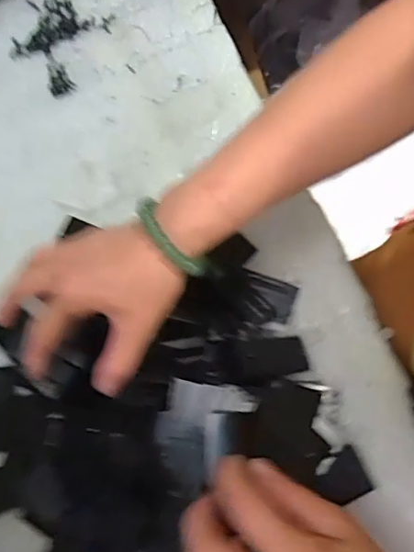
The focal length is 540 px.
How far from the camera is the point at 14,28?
555 millimetres

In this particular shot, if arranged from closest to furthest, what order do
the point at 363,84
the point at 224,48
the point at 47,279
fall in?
1. the point at 363,84
2. the point at 47,279
3. the point at 224,48

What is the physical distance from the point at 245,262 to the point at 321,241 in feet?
0.238

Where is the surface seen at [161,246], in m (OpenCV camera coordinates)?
(-0.027, -0.019, 0.340)

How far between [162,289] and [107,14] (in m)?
0.340

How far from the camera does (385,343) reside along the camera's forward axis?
18.08 inches

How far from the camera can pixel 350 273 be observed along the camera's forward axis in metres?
0.481

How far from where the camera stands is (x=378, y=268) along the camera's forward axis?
486mm

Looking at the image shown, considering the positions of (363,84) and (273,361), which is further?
(273,361)

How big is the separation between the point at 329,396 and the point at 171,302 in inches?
6.48

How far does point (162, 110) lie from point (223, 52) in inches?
3.32

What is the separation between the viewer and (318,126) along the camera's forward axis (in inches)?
12.08

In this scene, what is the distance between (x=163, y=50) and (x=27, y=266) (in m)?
0.265

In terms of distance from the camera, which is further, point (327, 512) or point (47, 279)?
point (47, 279)

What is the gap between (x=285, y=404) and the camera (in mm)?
437

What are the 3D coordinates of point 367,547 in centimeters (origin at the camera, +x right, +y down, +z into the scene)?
(9.0, 14.9, 30.1)

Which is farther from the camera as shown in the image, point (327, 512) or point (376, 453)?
point (376, 453)

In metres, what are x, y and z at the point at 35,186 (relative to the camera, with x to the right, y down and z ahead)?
(-0.154, -0.083, 0.517)

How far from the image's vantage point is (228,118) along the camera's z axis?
0.515m

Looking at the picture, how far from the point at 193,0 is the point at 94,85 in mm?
136

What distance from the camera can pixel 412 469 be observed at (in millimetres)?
423

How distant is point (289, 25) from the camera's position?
120.3cm

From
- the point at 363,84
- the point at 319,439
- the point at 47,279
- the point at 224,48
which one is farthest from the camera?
the point at 224,48
